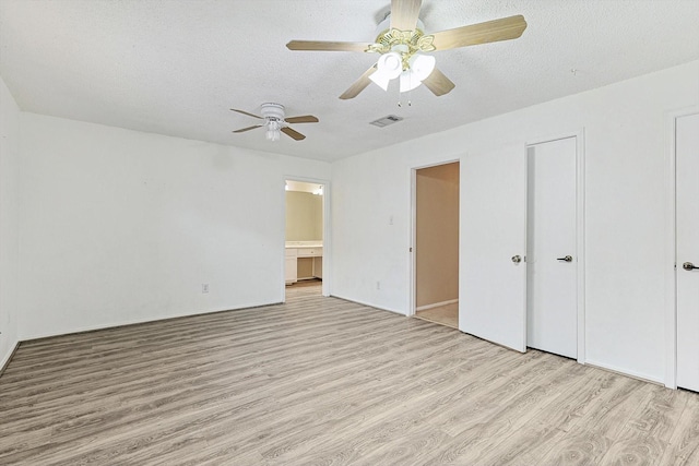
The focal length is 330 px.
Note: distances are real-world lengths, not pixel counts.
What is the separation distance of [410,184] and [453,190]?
1.17 metres

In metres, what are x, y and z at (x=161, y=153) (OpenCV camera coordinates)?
(-2.52, -1.07, 4.35)

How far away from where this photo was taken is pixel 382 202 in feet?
16.4

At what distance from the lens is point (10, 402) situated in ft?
7.46

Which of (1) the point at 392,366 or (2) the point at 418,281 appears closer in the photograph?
(1) the point at 392,366

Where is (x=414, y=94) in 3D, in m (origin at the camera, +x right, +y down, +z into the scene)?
(0.60, -1.28, 3.01)

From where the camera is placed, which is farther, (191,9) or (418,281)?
(418,281)

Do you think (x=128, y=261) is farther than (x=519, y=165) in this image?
Yes

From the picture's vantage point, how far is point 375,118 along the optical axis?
3652 millimetres

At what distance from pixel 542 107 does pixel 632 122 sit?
2.49ft

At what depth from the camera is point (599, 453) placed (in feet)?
5.85

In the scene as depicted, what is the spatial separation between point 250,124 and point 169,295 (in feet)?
8.35

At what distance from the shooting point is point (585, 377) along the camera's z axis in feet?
8.81

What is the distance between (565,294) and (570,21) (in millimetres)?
2319

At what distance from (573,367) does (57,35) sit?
15.2 feet

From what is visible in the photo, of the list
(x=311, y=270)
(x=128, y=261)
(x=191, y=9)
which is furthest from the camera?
(x=311, y=270)

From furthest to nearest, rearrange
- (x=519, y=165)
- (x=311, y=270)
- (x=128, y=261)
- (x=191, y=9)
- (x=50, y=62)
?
(x=311, y=270) → (x=128, y=261) → (x=519, y=165) → (x=50, y=62) → (x=191, y=9)

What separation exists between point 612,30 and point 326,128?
9.00 feet

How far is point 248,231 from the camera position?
16.7 ft

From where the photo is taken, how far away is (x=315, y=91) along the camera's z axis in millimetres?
2914

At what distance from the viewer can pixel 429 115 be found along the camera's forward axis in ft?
11.6

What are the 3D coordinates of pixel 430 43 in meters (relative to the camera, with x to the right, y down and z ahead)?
(0.45, -1.05, 1.80)

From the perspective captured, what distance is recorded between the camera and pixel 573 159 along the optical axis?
119 inches
